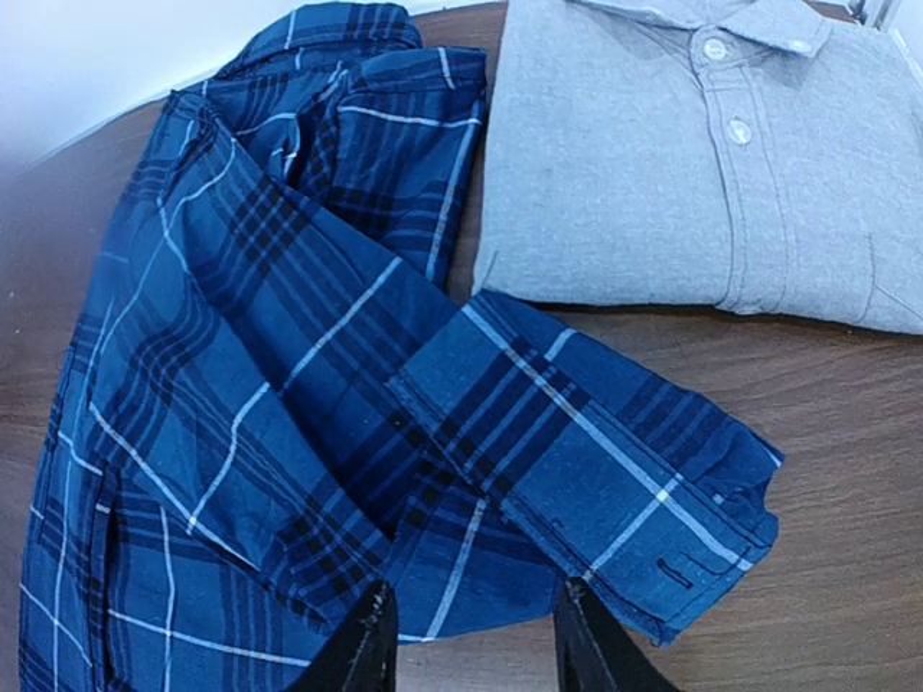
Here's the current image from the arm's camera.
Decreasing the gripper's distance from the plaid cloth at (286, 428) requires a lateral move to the left.
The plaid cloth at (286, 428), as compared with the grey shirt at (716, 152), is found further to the left in the image.
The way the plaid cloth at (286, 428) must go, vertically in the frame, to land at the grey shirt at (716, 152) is up.
